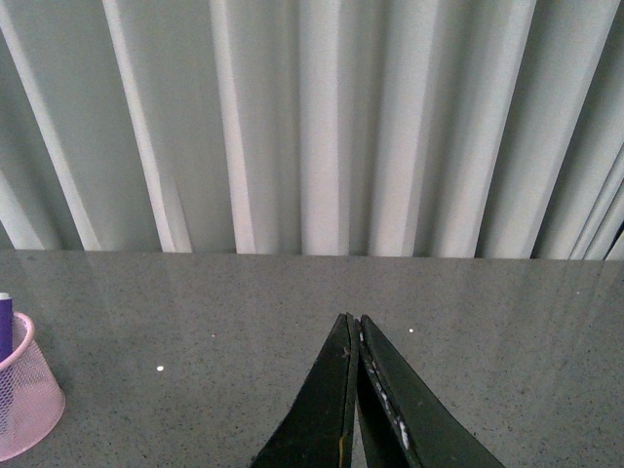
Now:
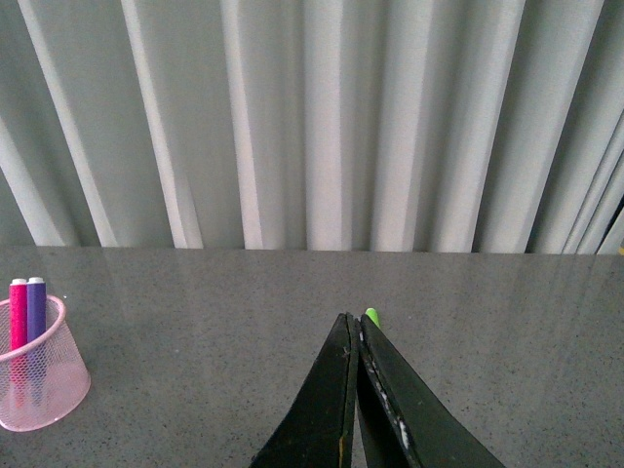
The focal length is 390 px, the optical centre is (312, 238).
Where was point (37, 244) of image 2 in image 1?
[15, 247]
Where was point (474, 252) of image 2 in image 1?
[477, 257]
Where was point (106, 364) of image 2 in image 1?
[83, 383]
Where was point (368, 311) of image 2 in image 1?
hidden
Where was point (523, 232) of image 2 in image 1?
[528, 237]
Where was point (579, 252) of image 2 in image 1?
[587, 257]
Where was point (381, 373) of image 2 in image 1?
on the gripper
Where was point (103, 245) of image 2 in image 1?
[86, 249]
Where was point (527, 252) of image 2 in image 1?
[533, 257]
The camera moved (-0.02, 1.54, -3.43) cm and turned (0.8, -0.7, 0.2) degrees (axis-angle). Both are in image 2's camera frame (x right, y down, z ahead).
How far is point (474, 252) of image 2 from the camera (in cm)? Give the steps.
In image 1: (477, 257)
Lens distortion: small
Without the rotation = (477, 257) rotated by (-0.8, 0.7, -0.2) degrees = (483, 262)
Shift in y = 262 − 252 = 10 px
Pixels from centre = 262 − 238 = 24 px
Depth = (focal length × move down − pixels from centre × move ahead) ÷ shift = (390 × 1.54 − 24 × (-3.43)) ÷ 10 = (600.6 − (-82.32)) ÷ 10 = 682.92 ÷ 10 = 68.3 cm
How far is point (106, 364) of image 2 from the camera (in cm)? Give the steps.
In image 1: (83, 383)
Lens distortion: small
Without the rotation = (83, 383) rotated by (-0.8, 0.7, -0.2) degrees = (89, 389)
Shift in y = 389 − 364 = 25 px
Pixels from centre = 389 − 238 = 151 px
Depth = (focal length × move down − pixels from centre × move ahead) ÷ shift = (390 × 1.54 − 151 × (-3.43)) ÷ 25 = (600.6 − (-517.93)) ÷ 25 = 1118.53 ÷ 25 = 44.7 cm
